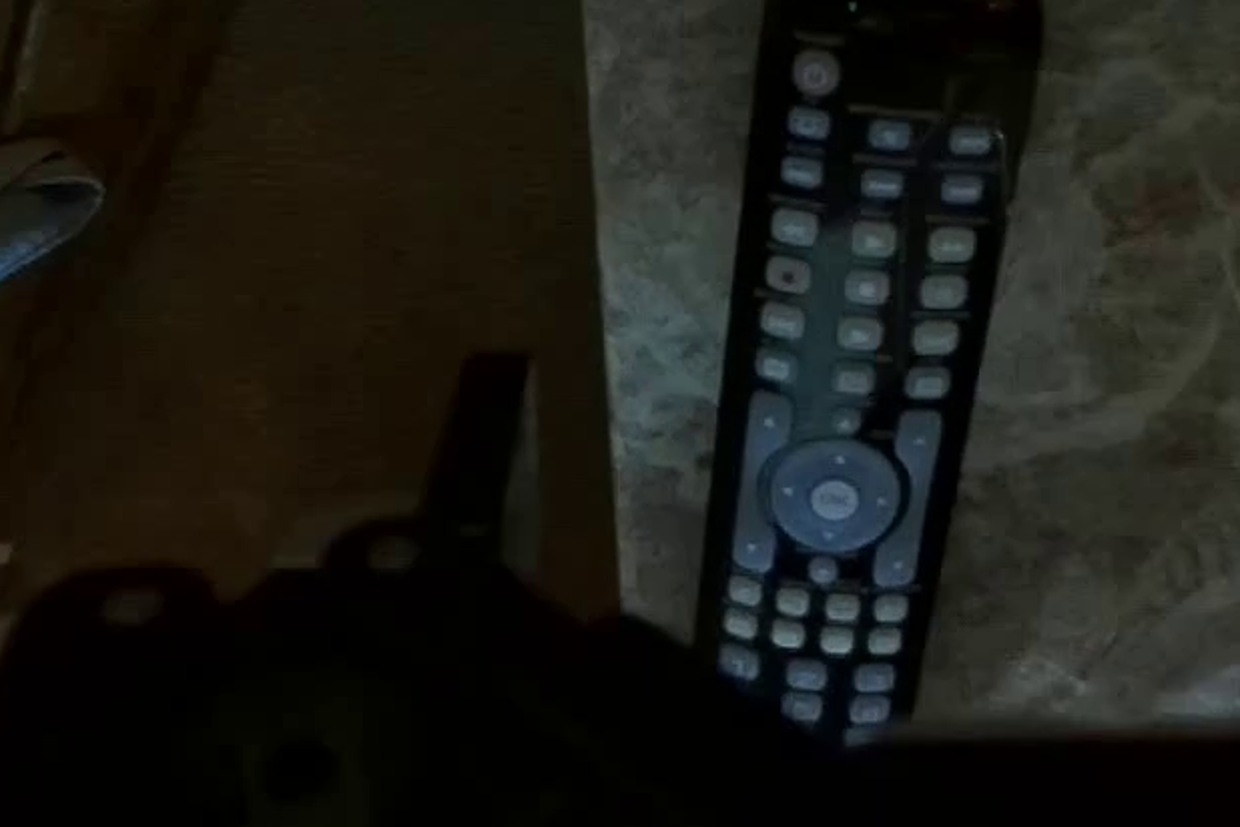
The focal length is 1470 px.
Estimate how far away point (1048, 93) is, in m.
0.28
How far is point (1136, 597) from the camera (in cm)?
31.8
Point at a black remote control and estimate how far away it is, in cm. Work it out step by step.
Position in the image: (905, 15)
Opposite edges: (733, 313), (981, 351)
Size in pixels = √((981 - 733)² + (351 - 313)²) = 251 px
Real size ≈ 4.6 cm
Distance from the camera = focal length × real size / size in pixels = 1470 × 4.6 / 251 = 26.9 cm
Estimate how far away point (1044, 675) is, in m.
0.33
